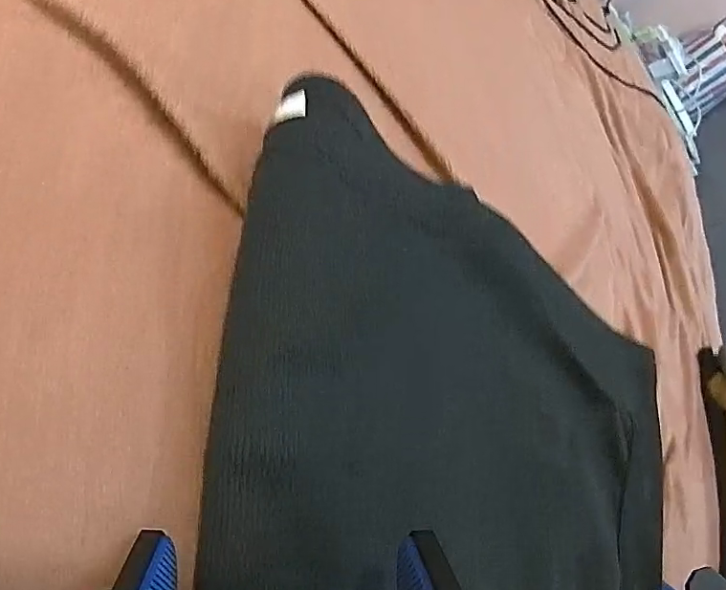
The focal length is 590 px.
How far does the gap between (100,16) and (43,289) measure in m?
0.086

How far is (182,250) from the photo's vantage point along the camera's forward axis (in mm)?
131

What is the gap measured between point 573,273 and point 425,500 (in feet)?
0.623

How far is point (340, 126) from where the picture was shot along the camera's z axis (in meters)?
0.159

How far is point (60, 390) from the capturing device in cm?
9.9

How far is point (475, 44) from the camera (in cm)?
32.8

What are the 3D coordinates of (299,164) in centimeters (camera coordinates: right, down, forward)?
(-1.5, -3.3, 14.5)

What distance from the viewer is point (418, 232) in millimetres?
172

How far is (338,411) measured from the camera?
0.133 meters

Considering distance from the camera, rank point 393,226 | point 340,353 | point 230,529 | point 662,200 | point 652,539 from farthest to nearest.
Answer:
point 662,200, point 652,539, point 393,226, point 340,353, point 230,529

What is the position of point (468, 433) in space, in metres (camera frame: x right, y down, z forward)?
(0.031, 0.039, 0.166)

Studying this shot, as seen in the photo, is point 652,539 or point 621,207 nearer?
point 652,539

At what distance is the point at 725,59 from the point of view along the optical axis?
1361 mm

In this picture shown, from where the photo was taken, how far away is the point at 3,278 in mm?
98

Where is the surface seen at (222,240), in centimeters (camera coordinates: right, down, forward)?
(-3.4, -1.4, 14.1)

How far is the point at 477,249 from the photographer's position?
189 mm

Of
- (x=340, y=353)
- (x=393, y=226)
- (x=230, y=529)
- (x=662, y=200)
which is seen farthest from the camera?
(x=662, y=200)

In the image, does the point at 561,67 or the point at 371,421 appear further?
the point at 561,67

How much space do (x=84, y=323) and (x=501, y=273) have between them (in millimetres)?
136

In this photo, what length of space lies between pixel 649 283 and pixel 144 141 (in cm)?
39.9

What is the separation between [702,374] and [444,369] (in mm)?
423

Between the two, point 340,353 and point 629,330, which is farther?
point 629,330

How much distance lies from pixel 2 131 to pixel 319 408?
9.5cm
